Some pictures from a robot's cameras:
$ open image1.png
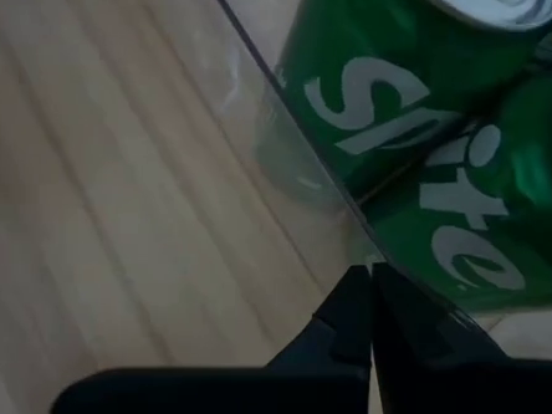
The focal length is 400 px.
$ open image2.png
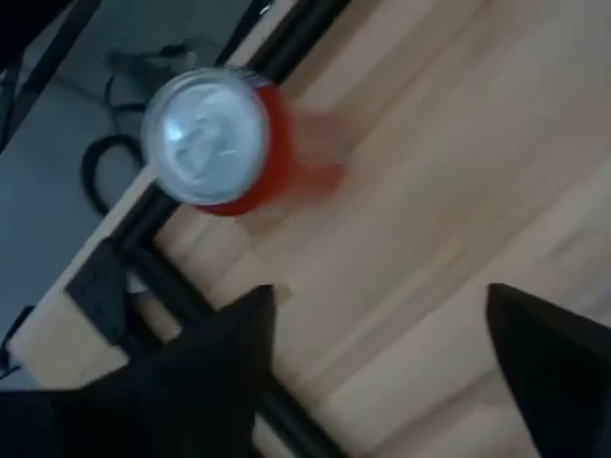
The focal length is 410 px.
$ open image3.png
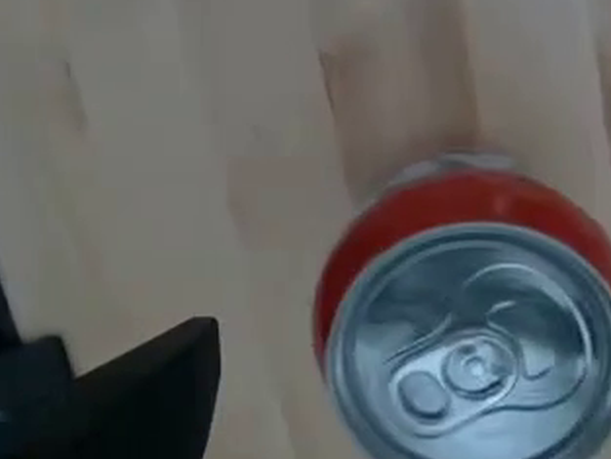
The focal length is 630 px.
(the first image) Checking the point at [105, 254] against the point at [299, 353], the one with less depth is the point at [299, 353].
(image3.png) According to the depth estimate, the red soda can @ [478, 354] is 4.3 inches from the camera.
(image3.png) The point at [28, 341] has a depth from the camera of 10.9 inches.
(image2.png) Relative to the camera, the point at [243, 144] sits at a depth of 6.5 inches.
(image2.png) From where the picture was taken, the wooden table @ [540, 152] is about 9.3 inches away.
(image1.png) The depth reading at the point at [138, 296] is 6.8 inches.
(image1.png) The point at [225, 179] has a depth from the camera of 7.7 inches.
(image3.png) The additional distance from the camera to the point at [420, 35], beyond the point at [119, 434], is 5.6 inches.
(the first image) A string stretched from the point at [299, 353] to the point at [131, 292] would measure 5.0 inches.
